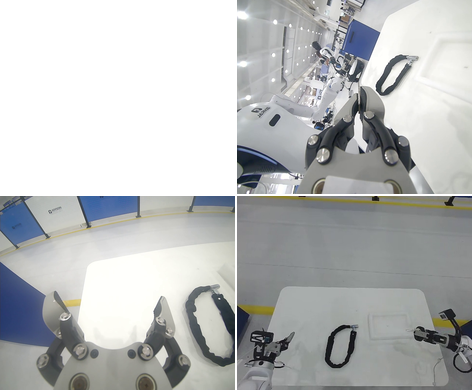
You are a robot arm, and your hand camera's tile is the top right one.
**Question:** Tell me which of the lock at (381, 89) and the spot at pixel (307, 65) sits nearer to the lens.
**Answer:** lock at (381, 89)

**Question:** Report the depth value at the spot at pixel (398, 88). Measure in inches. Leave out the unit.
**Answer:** 16.7

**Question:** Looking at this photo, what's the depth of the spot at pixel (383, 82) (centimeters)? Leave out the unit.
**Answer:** 54.2

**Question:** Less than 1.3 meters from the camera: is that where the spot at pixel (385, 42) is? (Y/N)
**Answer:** Y

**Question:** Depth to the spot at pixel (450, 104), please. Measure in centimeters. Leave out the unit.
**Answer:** 23.5

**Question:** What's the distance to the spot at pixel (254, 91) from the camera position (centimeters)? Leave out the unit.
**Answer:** 344.1

